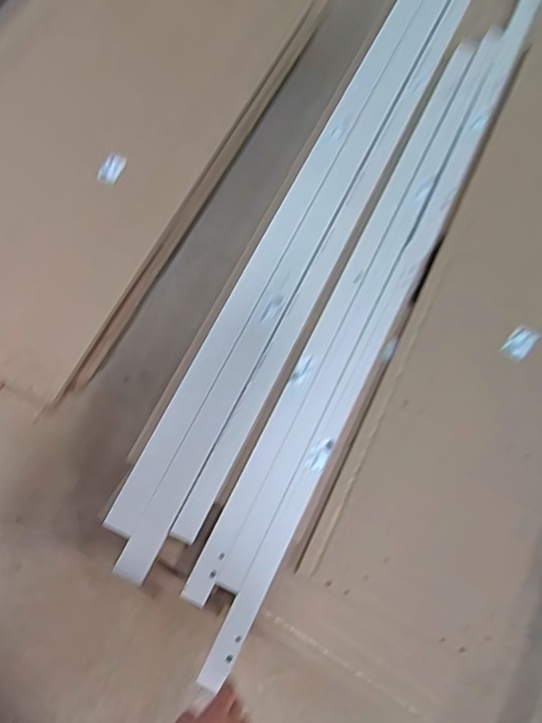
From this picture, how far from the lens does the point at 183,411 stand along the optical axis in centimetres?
96.8

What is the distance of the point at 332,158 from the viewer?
1235mm

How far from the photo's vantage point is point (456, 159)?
126.0 centimetres

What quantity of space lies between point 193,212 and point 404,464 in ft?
2.332

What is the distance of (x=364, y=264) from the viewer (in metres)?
1.130

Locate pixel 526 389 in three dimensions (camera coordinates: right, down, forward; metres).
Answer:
(0.459, 0.058, 1.059)

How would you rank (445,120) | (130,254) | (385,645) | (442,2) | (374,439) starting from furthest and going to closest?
(442,2) → (445,120) → (130,254) → (374,439) → (385,645)

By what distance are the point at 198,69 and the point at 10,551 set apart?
1.143 m

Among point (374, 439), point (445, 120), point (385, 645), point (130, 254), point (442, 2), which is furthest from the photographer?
point (442, 2)

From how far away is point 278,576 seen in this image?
891 millimetres

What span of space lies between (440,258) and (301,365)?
0.372 metres

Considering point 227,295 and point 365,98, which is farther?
point 365,98

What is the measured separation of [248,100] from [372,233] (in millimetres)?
463

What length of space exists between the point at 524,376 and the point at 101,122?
1.038 meters

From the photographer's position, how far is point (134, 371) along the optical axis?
1231 mm

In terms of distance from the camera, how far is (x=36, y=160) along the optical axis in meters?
1.253

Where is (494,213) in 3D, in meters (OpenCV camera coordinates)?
(0.443, -0.287, 1.220)

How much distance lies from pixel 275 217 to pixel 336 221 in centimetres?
12.1

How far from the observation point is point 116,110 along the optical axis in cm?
132.1

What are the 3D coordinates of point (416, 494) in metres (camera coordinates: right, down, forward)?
(0.246, 0.229, 0.952)

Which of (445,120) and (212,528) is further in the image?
(445,120)

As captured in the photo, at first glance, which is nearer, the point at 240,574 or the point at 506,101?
the point at 240,574

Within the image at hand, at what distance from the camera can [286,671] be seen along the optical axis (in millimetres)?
961
